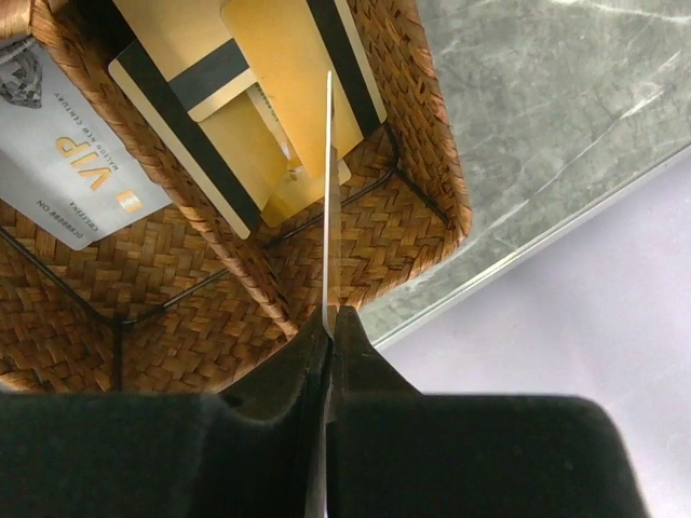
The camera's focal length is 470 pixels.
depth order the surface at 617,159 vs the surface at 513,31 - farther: surface at 617,159
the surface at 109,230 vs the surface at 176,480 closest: surface at 176,480
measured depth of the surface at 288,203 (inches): 10
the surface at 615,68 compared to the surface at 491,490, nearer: surface at 491,490
